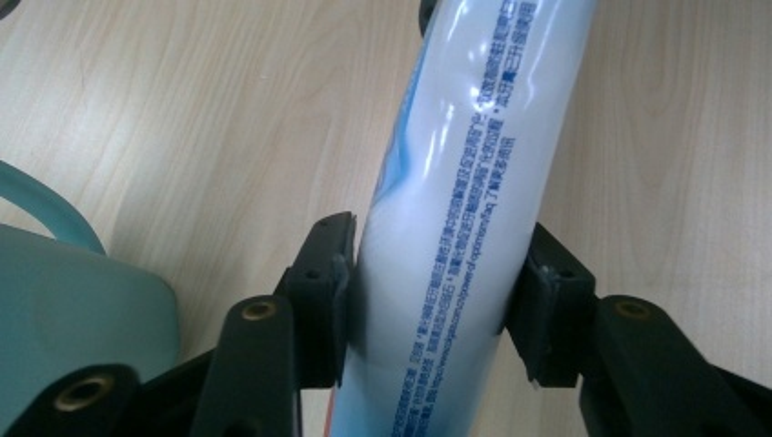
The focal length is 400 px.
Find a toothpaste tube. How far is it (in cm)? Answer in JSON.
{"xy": [454, 210], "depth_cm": 7.2}
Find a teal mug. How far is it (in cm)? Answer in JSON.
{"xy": [86, 308], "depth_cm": 14.1}
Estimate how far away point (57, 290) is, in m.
0.132
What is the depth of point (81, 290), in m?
0.142
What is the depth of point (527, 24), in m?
0.065
